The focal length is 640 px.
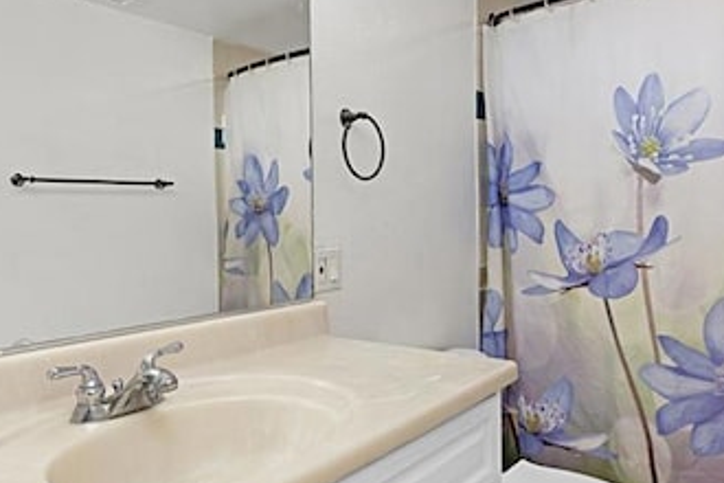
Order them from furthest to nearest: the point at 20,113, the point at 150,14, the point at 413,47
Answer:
the point at 413,47, the point at 150,14, the point at 20,113

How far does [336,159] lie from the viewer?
169 centimetres

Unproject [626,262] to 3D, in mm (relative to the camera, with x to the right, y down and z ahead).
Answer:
(826, 62, 1953)

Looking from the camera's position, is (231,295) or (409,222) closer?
(231,295)

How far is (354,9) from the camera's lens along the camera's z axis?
1.74m

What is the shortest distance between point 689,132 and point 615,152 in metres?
0.22

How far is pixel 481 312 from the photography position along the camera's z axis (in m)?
2.31

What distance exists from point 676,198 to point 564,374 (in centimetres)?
68

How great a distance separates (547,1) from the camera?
2.06 metres

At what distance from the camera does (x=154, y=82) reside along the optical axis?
4.36ft

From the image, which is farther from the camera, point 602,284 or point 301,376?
point 602,284

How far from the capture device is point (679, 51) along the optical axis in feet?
5.94

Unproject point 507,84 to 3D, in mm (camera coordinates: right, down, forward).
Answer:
(513, -551, 2180)

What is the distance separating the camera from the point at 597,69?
1961 millimetres

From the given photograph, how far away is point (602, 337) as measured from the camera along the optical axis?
2.02m

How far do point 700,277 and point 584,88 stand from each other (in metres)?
0.68

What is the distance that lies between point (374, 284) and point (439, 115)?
647 millimetres

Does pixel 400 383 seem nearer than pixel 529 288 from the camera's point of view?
Yes

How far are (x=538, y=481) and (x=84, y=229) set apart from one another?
4.51ft

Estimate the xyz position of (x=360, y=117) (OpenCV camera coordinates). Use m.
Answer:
(0.00, -0.35, 1.75)

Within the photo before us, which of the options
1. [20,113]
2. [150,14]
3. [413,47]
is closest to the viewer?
[20,113]

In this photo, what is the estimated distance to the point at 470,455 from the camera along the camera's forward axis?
45.3 inches

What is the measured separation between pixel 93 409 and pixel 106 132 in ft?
1.72
